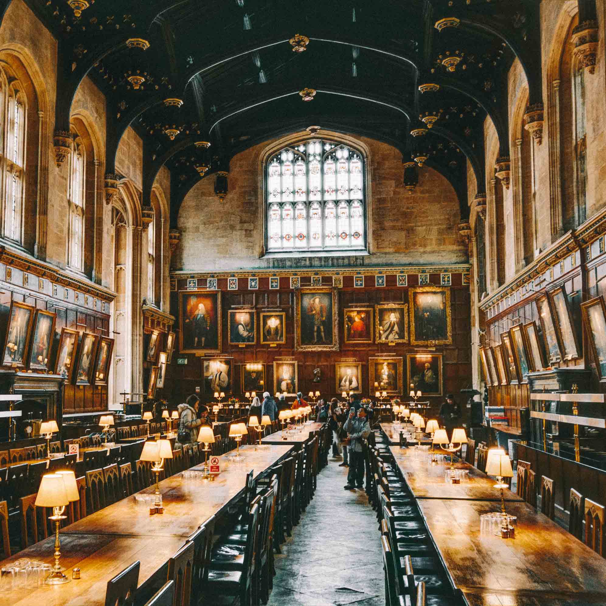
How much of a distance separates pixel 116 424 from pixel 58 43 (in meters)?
9.06

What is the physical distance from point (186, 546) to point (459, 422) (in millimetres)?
18924

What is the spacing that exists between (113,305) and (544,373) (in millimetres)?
11913

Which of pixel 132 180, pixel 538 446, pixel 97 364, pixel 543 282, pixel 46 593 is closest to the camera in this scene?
pixel 46 593

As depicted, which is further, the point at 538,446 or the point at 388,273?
the point at 388,273

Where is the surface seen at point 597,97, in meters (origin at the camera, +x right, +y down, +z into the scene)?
(4.55, -3.17, 10.73)

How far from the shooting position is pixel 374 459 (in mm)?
9016

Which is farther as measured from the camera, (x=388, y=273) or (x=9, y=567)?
(x=388, y=273)

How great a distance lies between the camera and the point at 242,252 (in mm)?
25328

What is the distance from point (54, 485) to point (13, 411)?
7.78 m

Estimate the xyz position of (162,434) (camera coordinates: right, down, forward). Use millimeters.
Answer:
(-2760, 2580, 13688)

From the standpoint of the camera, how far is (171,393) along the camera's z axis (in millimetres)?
24766

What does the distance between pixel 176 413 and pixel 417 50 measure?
36.1ft

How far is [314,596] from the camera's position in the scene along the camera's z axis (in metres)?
6.01

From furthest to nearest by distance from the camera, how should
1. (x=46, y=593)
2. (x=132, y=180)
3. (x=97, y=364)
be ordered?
(x=132, y=180), (x=97, y=364), (x=46, y=593)

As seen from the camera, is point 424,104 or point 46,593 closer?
point 46,593

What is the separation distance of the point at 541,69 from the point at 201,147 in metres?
10.9

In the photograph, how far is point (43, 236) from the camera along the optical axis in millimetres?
14547

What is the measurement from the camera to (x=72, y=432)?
13.7 meters

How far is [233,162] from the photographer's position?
25844mm

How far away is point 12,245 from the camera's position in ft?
44.6

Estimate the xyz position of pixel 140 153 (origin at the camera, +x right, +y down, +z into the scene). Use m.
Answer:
(-5.07, -4.68, 21.72)

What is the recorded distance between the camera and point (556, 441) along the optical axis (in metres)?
9.51
